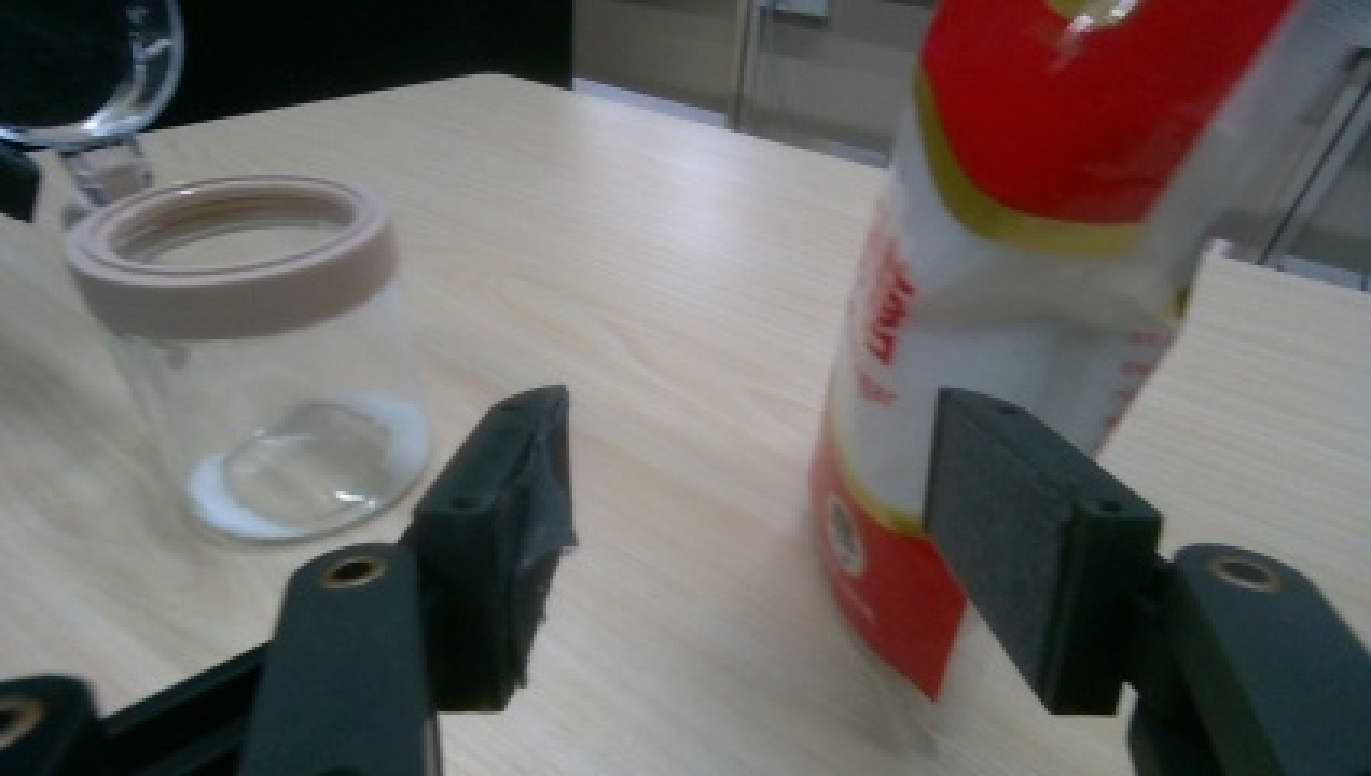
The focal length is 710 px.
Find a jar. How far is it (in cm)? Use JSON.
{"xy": [234, 266], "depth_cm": 17.1}
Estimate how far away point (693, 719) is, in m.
0.18
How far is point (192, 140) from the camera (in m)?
0.53
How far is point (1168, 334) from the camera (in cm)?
12.9
